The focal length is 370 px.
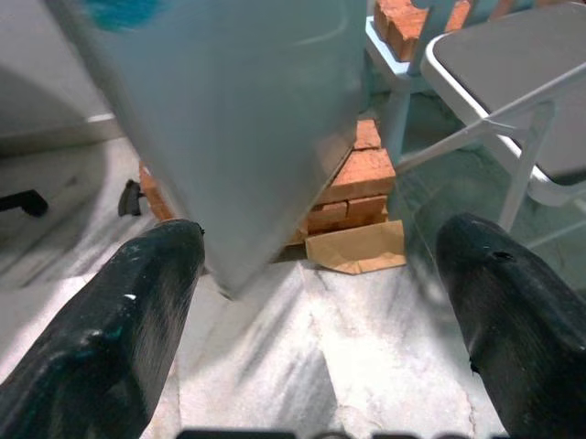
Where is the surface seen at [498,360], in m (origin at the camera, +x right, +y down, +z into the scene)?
(0.040, 0.027, 0.072)

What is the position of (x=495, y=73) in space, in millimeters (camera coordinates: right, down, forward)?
(333, -242, 606)

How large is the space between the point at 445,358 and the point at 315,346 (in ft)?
0.865

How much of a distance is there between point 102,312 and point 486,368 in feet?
0.244

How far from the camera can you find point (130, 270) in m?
0.069

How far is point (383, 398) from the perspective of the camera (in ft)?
2.353

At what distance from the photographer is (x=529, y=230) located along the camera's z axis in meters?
0.870

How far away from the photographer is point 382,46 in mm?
855

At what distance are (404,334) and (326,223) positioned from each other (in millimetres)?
294

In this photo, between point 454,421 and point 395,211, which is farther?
point 395,211

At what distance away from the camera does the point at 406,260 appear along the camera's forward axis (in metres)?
0.868

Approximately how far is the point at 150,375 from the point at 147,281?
19mm

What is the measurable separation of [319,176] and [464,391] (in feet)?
1.644

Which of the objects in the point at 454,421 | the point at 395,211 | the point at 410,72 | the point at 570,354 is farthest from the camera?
the point at 395,211

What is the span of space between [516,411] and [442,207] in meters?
0.924

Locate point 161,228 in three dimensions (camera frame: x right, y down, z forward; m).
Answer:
(-0.032, 0.002, 0.089)

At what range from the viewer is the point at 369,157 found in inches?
31.91

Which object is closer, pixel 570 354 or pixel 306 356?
pixel 570 354

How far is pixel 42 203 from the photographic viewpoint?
3.351 feet

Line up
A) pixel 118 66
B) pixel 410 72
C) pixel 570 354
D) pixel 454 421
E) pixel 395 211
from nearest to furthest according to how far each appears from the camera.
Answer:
pixel 570 354 < pixel 118 66 < pixel 454 421 < pixel 410 72 < pixel 395 211

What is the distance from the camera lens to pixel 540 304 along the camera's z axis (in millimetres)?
63

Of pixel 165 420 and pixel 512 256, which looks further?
pixel 165 420

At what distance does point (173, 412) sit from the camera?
733mm
